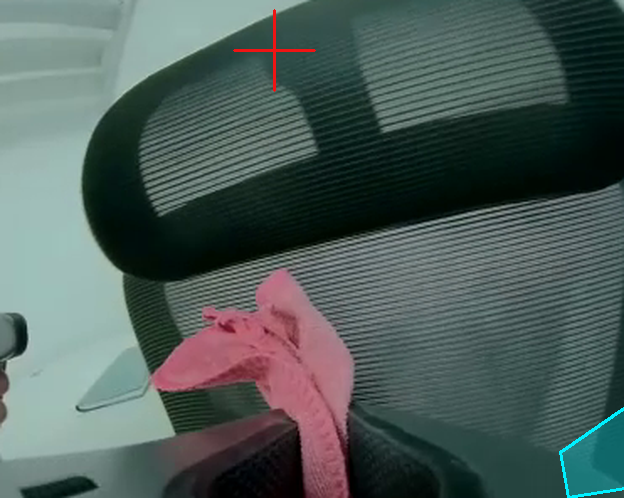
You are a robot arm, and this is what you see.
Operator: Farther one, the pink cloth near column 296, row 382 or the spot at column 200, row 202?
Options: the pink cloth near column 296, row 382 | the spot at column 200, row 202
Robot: the spot at column 200, row 202
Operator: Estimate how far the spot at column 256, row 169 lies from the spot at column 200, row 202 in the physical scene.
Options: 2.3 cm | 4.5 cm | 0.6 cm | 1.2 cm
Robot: 4.5 cm
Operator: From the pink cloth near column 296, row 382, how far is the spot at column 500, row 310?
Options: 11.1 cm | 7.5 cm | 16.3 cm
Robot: 16.3 cm
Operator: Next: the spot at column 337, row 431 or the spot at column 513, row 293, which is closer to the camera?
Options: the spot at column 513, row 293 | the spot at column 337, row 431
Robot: the spot at column 337, row 431
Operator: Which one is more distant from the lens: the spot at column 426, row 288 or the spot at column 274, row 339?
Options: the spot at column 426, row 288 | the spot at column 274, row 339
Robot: the spot at column 426, row 288
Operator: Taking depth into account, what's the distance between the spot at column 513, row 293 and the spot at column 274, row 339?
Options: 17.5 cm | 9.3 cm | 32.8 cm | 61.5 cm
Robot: 17.5 cm
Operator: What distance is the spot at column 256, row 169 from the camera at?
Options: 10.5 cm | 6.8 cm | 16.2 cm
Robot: 16.2 cm
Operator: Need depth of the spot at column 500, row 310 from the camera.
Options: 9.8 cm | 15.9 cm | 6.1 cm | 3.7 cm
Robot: 15.9 cm
